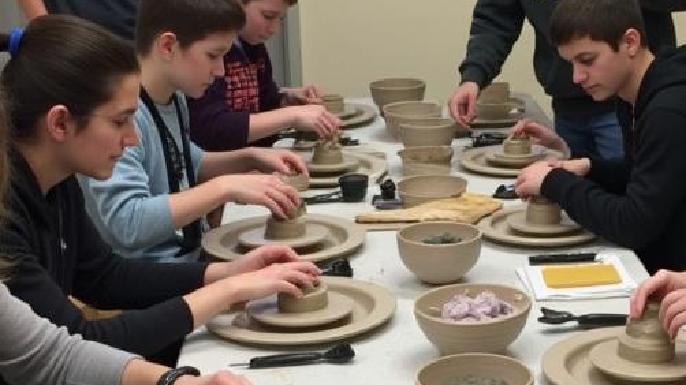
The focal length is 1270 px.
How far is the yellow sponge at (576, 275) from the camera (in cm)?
215.5
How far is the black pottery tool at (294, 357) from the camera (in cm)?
181.3
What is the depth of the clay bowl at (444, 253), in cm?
209.6
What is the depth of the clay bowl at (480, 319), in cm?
173.2
